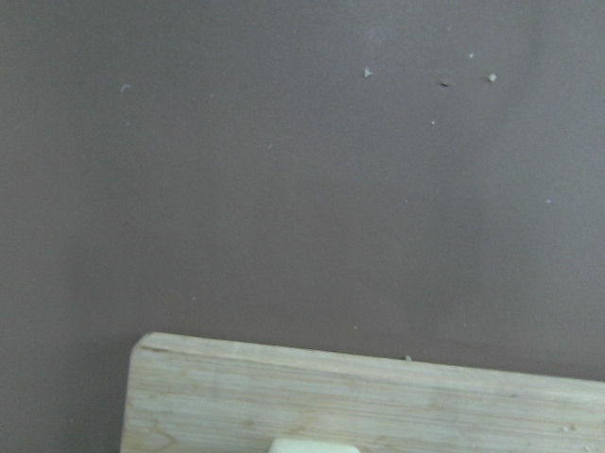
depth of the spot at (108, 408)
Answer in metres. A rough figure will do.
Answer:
Estimated at 0.18 m.
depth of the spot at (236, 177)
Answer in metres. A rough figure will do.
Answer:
Estimated at 0.18 m.
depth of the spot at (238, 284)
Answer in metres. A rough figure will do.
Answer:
Estimated at 0.18 m.
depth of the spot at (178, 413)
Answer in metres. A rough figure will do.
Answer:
Estimated at 0.16 m.
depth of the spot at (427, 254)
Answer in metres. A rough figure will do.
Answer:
Estimated at 0.18 m.
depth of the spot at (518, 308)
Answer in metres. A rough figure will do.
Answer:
Estimated at 0.18 m.
